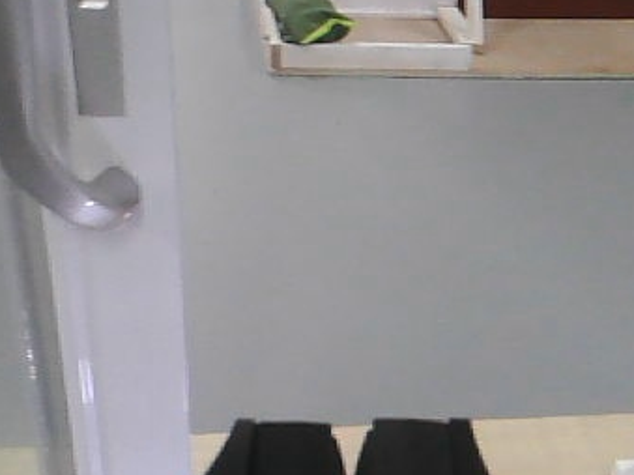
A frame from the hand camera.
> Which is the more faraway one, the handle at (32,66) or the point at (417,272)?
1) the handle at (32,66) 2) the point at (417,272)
2)
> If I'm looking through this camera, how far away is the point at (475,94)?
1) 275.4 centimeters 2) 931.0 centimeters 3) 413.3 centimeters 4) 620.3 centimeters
1)
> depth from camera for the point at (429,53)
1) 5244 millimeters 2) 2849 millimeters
2)
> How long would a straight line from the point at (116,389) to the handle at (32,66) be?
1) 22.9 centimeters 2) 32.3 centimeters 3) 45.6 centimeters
1)
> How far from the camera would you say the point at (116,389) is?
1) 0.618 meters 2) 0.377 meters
1)
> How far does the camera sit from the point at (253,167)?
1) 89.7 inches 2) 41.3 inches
1)
